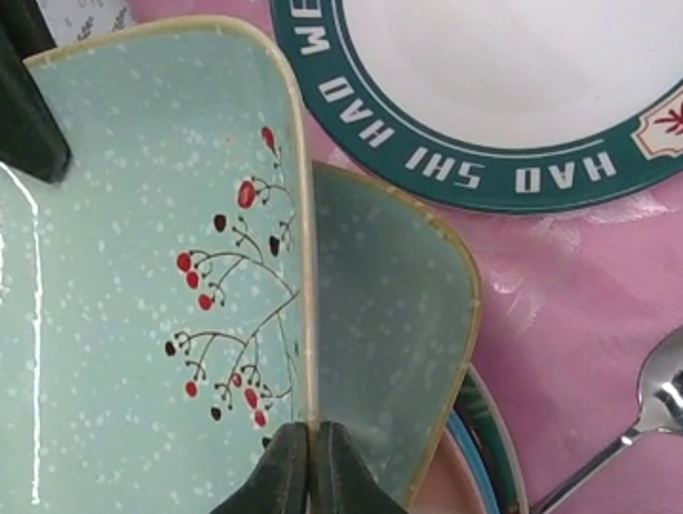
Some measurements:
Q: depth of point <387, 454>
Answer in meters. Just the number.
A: 0.207
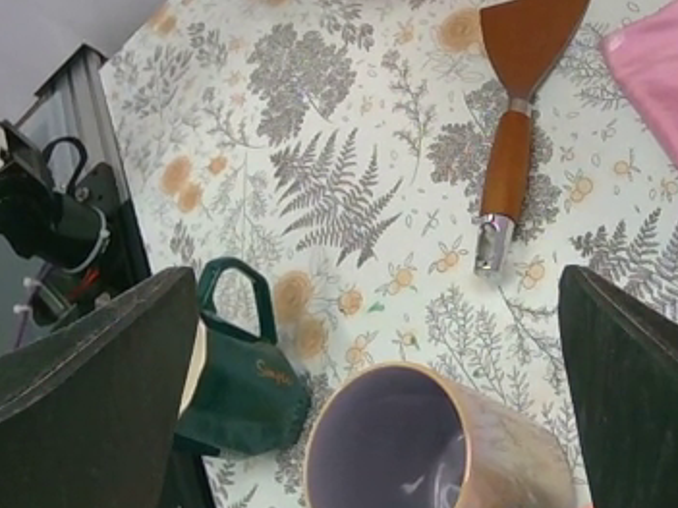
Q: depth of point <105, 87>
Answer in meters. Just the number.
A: 0.866
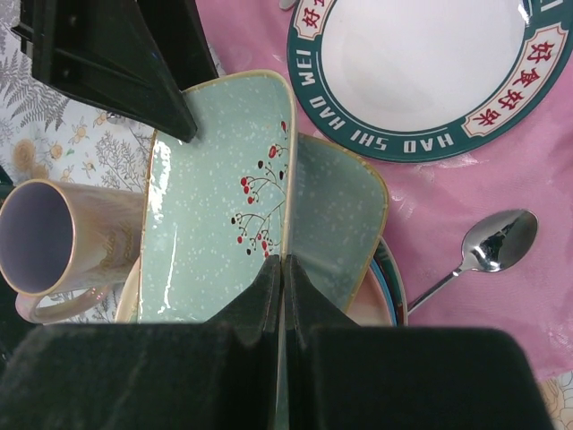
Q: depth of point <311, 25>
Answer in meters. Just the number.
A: 0.292
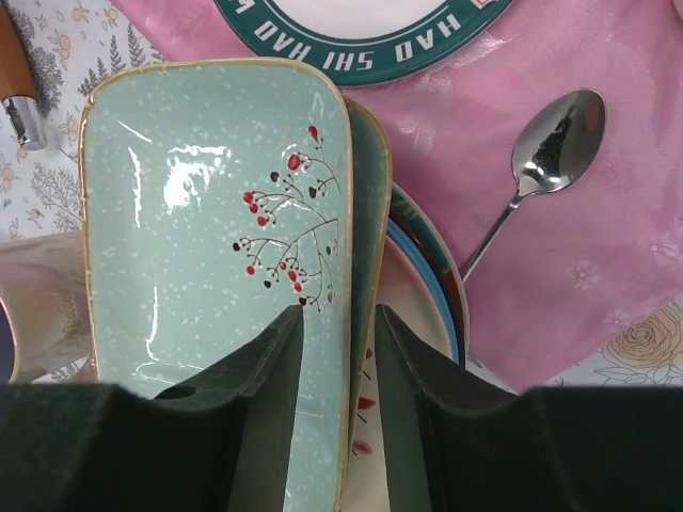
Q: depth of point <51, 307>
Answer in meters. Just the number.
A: 0.237
